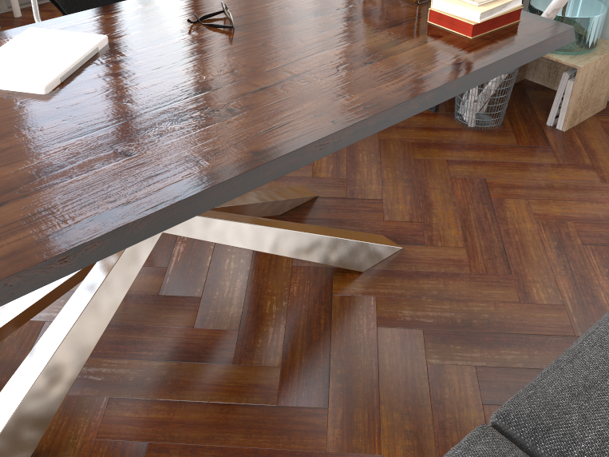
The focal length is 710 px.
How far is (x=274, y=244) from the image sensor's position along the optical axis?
2.10m

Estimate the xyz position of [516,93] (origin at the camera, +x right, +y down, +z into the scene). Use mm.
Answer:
(1002, -639, 3346)

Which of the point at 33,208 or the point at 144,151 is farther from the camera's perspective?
the point at 144,151

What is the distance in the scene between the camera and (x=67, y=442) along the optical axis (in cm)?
175

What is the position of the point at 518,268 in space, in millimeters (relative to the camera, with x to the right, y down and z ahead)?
(695, 131, 2302)

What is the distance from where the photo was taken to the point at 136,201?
1.27 metres

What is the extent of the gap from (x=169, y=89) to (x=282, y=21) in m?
0.51

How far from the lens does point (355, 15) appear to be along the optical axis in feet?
6.67

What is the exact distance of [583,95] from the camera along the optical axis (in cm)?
301

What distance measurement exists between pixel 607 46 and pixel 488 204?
3.39 feet

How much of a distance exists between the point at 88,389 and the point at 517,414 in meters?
1.12

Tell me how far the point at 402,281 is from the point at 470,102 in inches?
42.7

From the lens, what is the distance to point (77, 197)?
4.18 ft

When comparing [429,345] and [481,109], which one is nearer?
[429,345]

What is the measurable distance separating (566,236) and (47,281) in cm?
186

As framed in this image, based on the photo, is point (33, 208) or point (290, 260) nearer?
point (33, 208)

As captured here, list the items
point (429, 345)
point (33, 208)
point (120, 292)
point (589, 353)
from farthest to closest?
point (429, 345) > point (120, 292) > point (589, 353) > point (33, 208)

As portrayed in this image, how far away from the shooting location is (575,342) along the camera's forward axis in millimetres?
1577

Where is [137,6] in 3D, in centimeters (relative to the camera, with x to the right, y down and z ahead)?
(-49, -65, 208)

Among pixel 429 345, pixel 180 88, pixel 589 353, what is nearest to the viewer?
pixel 589 353

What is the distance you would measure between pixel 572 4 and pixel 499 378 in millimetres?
1678

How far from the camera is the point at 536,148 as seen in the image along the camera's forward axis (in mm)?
2931

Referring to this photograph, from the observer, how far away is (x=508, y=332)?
2.07 metres
